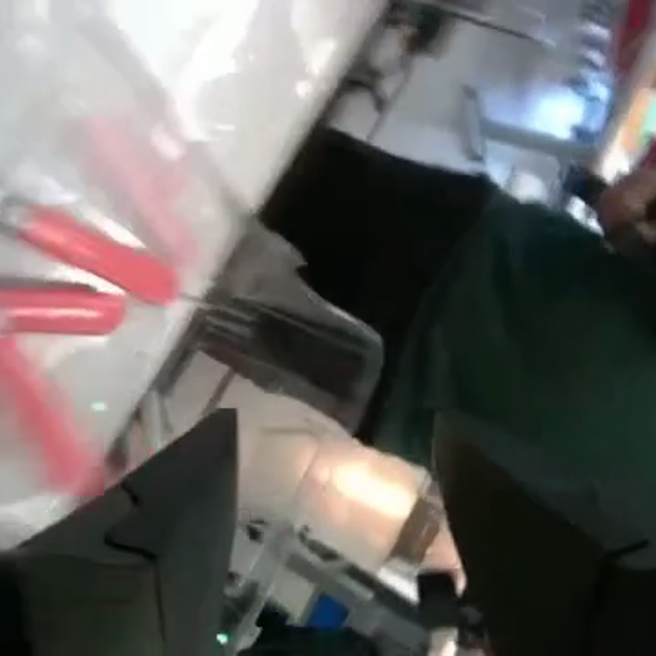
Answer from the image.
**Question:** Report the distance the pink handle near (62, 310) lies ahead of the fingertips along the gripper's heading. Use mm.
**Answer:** Around 157 mm

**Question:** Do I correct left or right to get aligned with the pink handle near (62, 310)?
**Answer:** Left

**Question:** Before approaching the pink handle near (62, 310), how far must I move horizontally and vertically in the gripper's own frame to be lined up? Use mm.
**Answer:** 111 mm left, 26 mm down

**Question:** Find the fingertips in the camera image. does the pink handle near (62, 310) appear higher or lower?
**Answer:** Higher

